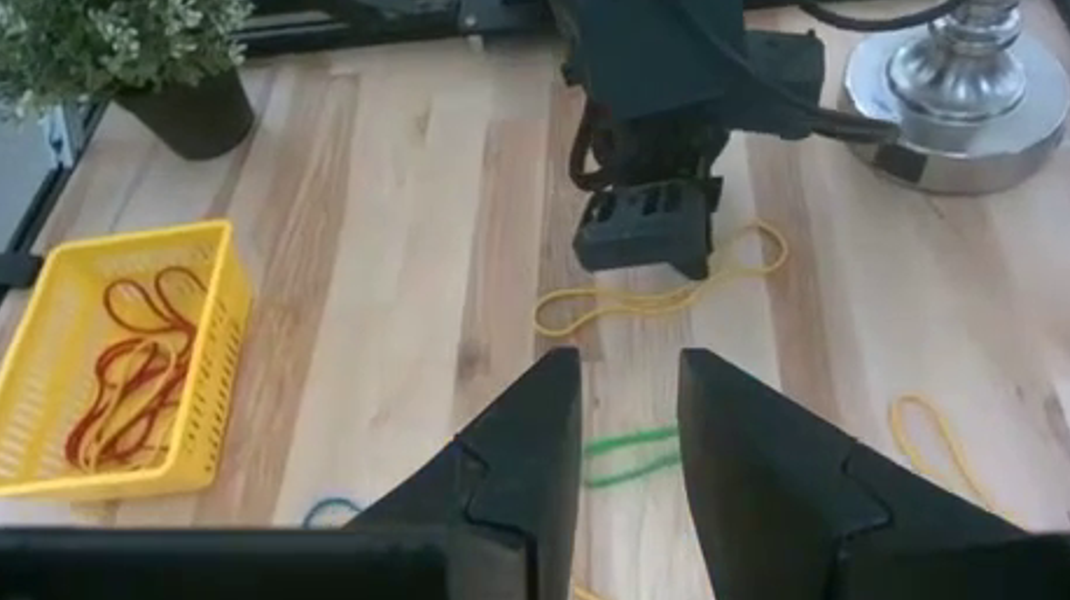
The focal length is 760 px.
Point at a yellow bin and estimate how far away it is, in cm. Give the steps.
Position in the image: (12, 465)
Opposite edges: (13, 343), (231, 387)
Apparent span = √((231 - 13)² + (387 - 343)²) = 222 px
Real span ≈ 11.7 cm
Depth = focal length · real span / apparent span = 760 · 11.7 / 222 = 40.1 cm
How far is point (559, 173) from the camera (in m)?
0.498
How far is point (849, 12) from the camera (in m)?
0.548
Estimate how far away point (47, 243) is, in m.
0.524
